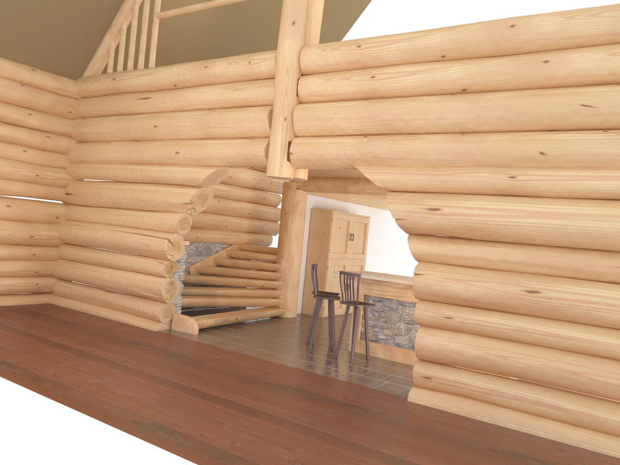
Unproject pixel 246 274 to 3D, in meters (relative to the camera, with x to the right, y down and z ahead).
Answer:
(-1.36, 0.89, 11.42)

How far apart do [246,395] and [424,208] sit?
9.66ft

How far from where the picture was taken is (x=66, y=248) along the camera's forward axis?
10.4 m

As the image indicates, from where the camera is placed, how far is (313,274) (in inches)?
335

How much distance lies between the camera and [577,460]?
4928 mm

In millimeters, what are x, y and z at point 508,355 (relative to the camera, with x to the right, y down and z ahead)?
(2121, 1318, 5743)

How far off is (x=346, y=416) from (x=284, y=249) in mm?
6306

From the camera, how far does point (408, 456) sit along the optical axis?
4638mm

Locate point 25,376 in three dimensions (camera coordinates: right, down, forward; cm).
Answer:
(-308, 156, 581)

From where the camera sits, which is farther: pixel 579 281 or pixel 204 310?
pixel 204 310

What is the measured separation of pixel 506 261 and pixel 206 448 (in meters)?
3.68

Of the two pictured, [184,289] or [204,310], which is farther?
[204,310]

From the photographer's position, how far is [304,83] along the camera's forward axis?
24.7 ft

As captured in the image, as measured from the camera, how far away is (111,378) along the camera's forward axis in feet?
19.8

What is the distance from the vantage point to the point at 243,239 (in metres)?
12.2

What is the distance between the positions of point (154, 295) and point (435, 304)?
15.9 ft

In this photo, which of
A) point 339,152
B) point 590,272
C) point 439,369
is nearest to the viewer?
point 590,272

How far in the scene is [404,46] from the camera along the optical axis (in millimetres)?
6699

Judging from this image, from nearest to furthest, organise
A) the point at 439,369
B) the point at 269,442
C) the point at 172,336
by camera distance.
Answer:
the point at 269,442, the point at 439,369, the point at 172,336

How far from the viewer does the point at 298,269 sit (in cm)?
1166

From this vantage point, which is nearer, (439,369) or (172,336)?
(439,369)

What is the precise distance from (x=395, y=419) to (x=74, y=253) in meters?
7.28

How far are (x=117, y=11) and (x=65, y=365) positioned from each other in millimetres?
6830
